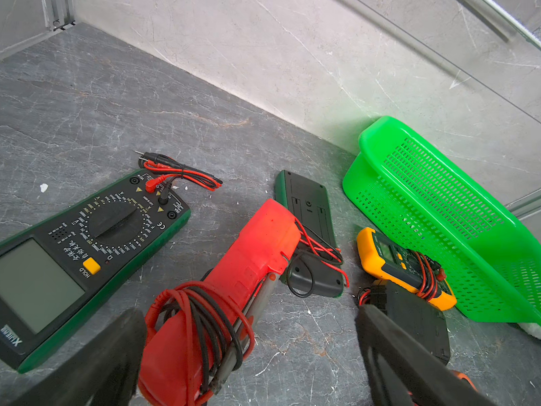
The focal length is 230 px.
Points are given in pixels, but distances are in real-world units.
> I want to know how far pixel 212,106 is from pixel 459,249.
45 cm
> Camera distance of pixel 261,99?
51 cm
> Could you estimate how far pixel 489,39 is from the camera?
43 cm
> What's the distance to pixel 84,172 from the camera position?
24 cm
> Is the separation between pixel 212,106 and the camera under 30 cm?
no
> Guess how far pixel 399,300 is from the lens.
29 cm
